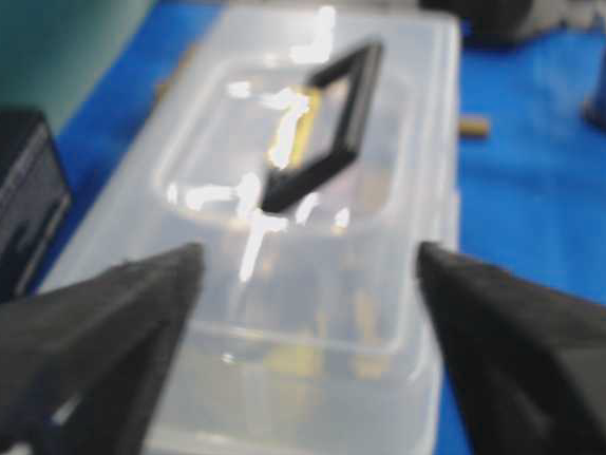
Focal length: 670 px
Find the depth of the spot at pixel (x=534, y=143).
59.1 centimetres
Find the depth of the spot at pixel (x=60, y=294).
11.8 centimetres
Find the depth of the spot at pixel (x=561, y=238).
50.0 centimetres
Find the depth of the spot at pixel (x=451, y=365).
14.1 centimetres
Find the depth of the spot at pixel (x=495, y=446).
12.2 centimetres
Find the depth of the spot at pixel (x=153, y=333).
14.1 centimetres
